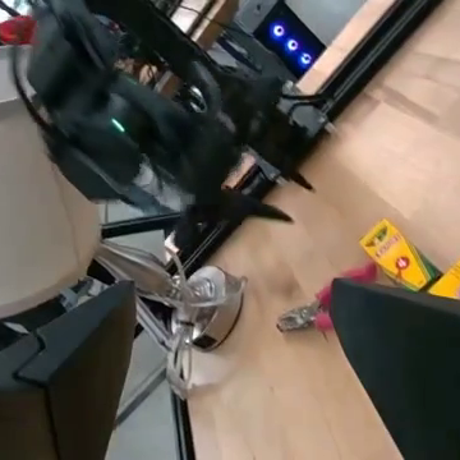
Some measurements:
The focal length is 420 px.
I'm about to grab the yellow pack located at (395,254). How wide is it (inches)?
1.4 in.
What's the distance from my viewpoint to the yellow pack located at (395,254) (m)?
0.418 m.
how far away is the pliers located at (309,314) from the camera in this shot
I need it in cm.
46.9 cm.
